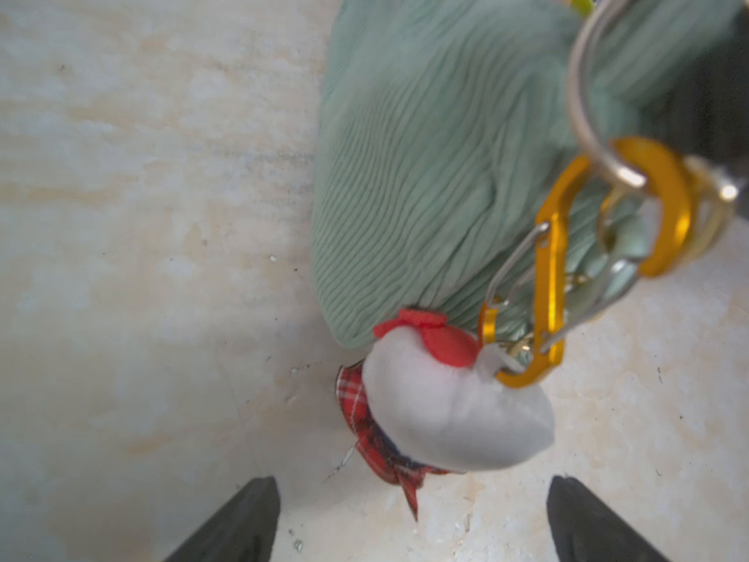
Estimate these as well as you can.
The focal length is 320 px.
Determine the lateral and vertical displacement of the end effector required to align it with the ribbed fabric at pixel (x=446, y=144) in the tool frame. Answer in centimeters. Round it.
1 cm to the right and 9 cm up
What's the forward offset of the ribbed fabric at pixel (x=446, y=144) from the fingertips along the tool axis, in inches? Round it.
1 in
